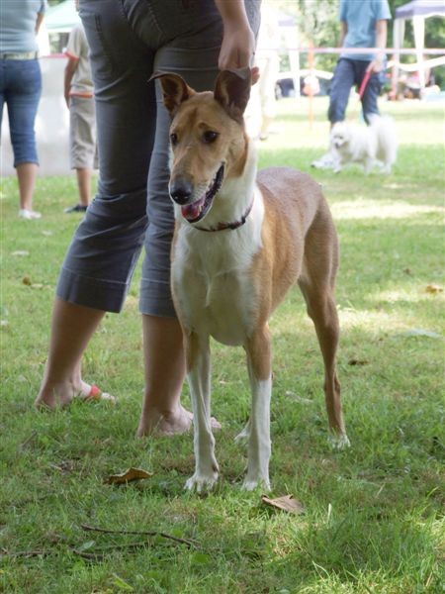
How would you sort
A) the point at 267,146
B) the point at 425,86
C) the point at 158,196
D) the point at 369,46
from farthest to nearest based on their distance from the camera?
the point at 425,86 > the point at 267,146 > the point at 369,46 > the point at 158,196

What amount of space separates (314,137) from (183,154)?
58.3ft

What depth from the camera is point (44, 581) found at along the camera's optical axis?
108 inches

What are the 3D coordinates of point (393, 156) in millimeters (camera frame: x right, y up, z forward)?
(2454, 2013, 14266)

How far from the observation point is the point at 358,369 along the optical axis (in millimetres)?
4973

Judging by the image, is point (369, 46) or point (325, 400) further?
point (369, 46)

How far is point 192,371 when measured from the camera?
11.8 ft

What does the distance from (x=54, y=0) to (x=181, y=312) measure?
50233 millimetres

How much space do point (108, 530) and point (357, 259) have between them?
4.89 meters

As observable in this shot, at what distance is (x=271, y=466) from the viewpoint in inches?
145

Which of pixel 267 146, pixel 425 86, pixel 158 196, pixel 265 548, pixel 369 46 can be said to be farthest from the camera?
pixel 425 86

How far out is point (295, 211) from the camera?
398 cm

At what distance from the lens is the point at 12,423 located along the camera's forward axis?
13.7 ft

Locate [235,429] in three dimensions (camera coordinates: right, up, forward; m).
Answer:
(0.06, -0.56, 4.18)

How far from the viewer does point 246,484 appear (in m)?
3.46

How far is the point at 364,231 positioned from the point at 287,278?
520 cm

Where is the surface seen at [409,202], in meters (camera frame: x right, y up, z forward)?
(2.03, 1.02, 10.76)

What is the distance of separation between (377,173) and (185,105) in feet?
36.8

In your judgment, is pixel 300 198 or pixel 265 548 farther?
pixel 300 198

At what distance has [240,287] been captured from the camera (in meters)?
3.39

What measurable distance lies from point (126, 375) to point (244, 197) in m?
1.81

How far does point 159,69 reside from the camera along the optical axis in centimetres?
379

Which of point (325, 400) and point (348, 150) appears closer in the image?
point (325, 400)
